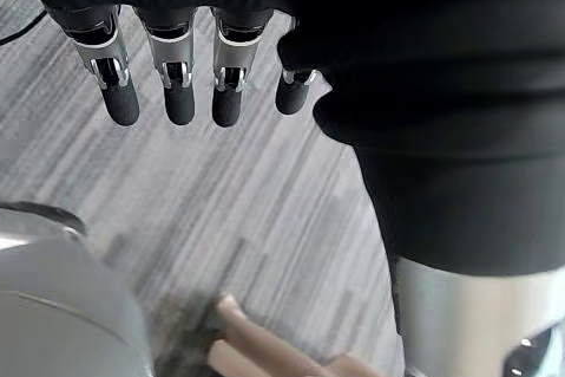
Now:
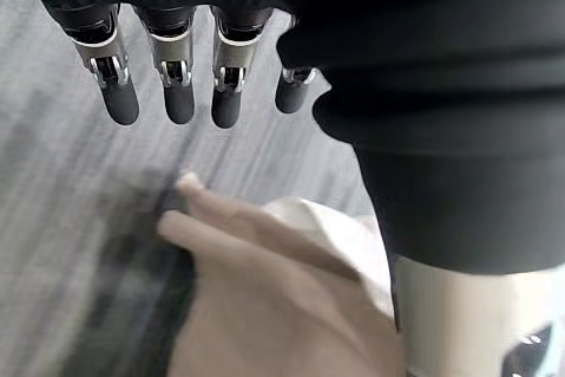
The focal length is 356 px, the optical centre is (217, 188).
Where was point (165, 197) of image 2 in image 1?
[207, 317]
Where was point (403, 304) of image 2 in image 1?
on the gripper
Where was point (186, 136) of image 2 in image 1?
[228, 263]
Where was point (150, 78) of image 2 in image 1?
[201, 215]
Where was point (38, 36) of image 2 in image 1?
[121, 188]
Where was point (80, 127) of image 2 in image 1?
[145, 259]
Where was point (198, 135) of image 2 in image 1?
[238, 261]
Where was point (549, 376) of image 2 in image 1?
on the gripper
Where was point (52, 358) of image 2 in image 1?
out of view
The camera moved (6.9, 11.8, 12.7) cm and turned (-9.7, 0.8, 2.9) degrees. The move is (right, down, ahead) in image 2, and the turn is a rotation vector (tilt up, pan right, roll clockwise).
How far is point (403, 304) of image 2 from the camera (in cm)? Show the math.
Match in image 1: it moves with the camera, so can't triangulate
Depth by eye ~ 8.5 cm
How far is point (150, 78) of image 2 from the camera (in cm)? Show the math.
Match in image 1: (201, 215)
Lens distortion: small
Without the rotation = (201, 215) rotated by (9.7, -0.8, -2.9) degrees = (196, 156)
Shift in y = 156 - 78 = 78 px
Pixels from centre = 156 - 188 = -32 px
Depth = (focal length * move down - pixels from centre * move ahead) / shift = (356 * 11.8 - (-32) * 12.7) / 78 = (4200.8 - (-406.4)) / 78 = 4607.2 / 78 = 59.1 cm
